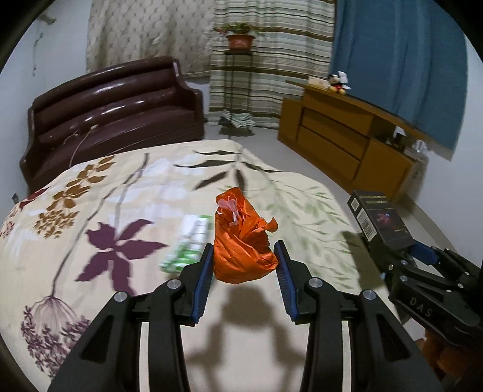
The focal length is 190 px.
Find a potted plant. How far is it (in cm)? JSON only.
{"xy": [238, 44], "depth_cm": 126.9}
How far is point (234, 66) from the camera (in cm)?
161.0
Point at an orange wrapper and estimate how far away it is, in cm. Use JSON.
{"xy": [244, 256], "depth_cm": 10.1}
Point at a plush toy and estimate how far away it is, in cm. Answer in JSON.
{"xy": [336, 80], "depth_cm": 114.8}
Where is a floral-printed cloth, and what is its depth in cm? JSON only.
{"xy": [94, 234], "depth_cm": 19.3}
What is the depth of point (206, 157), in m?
0.385
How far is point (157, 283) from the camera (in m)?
0.163
